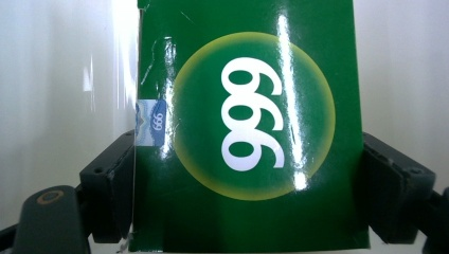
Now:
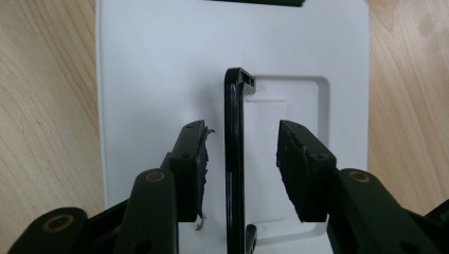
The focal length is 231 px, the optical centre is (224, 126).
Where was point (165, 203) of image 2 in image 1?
on the gripper
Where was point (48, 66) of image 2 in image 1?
out of view
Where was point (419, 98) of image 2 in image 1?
out of view
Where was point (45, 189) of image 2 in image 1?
out of view
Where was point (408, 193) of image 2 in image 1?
out of view
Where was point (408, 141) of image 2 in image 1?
out of view
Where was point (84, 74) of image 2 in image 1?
out of view
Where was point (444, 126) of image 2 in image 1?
out of view
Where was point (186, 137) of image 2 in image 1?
on the gripper
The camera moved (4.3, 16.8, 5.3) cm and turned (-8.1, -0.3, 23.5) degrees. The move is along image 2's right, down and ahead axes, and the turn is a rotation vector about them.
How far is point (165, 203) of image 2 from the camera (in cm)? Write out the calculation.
Match in image 1: it moves with the camera, so can't triangulate
Depth ≈ 5.9 cm
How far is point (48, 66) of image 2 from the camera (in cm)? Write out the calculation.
Match in image 1: out of view, so can't triangulate
Depth ≈ 14.3 cm
